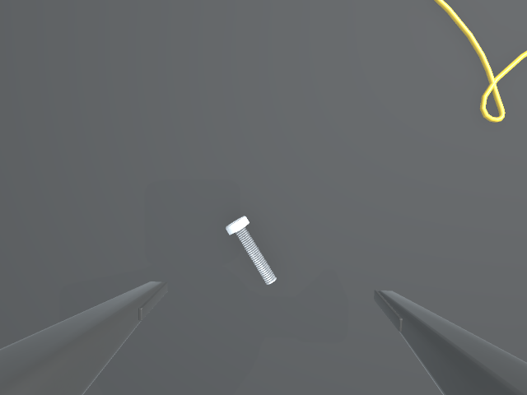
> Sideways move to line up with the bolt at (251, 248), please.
Left by 13 millimeters.
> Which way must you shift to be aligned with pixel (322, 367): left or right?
Right.
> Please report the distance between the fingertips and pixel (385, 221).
115 millimeters.
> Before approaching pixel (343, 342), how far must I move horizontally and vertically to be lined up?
Right by 50 millimeters / down by 65 millimeters.
